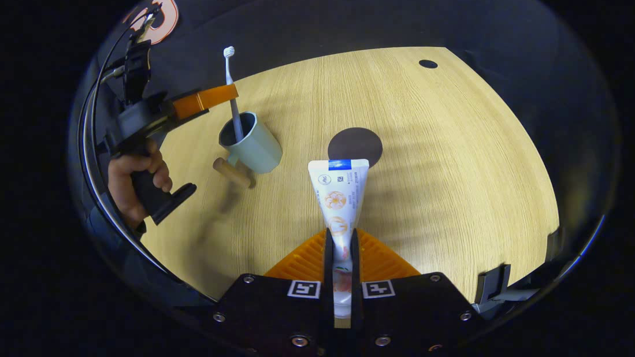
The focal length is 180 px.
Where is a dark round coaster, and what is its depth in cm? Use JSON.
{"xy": [356, 142], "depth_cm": 28.8}
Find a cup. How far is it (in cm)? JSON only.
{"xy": [256, 151], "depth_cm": 24.6}
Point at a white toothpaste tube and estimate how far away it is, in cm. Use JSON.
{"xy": [338, 175], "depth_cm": 11.7}
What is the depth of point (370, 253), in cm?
10.1
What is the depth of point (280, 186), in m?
0.27
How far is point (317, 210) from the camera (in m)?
0.24
